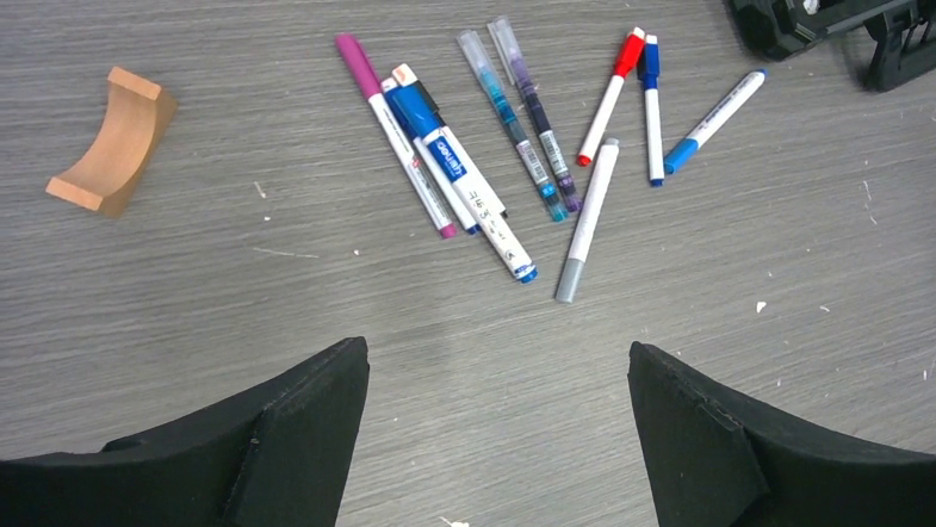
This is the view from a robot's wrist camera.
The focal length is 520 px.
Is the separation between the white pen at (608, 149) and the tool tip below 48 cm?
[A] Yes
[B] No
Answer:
A
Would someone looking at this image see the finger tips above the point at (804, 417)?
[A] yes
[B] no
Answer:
A
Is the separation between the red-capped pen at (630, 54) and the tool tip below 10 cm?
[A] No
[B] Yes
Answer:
A
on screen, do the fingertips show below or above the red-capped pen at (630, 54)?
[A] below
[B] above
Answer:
A
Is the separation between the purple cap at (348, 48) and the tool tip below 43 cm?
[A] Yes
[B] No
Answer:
A
